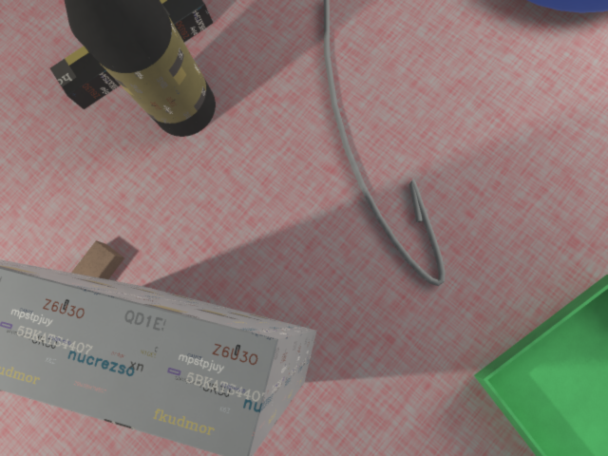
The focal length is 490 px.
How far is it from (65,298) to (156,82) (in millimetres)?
278

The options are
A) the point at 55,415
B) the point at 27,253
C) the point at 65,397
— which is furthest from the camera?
the point at 27,253

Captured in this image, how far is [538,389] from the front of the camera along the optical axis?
490 millimetres

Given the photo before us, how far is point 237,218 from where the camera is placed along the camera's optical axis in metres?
0.55

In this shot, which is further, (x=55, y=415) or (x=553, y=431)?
(x=55, y=415)

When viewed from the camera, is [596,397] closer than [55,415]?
Yes

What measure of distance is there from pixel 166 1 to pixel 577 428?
640 mm

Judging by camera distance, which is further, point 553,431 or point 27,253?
point 27,253

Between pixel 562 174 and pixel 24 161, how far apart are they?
625 mm

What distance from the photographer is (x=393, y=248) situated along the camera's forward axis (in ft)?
1.75

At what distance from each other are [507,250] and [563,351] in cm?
11.4

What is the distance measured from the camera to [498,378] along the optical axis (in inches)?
19.50

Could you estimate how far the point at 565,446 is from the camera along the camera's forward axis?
47.8cm

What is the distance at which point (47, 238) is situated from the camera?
569 millimetres

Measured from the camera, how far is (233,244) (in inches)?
21.60

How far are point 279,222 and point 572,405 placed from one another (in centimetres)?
35.2

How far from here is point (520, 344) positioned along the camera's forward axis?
48.9 cm

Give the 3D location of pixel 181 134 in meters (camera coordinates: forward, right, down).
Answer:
(0.572, -0.143, -0.110)

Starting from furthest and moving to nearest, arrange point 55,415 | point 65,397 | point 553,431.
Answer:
point 55,415, point 553,431, point 65,397

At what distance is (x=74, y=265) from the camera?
56.0 cm

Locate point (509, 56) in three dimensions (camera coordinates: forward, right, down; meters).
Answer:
(0.564, 0.238, -0.198)

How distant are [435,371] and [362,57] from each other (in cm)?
36.6

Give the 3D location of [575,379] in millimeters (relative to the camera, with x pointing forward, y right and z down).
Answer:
(489, 272, 152)
